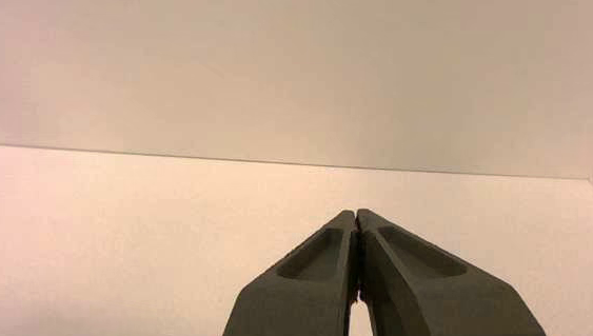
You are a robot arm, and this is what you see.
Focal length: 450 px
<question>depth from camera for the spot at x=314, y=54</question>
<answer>0.572 m</answer>
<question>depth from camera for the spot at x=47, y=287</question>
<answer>0.571 m</answer>
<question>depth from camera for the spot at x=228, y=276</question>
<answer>0.554 m</answer>
